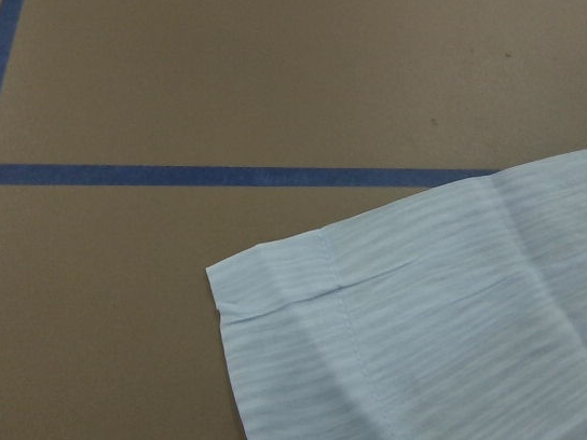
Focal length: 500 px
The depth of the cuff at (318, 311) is 7.6 inches.
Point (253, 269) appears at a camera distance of 7.8 inches.
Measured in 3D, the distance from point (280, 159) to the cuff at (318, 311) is 2.8 inches.
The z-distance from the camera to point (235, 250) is 8.1 inches.
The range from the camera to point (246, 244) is 8.1 inches.
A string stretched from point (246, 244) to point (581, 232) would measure 6.0 inches.
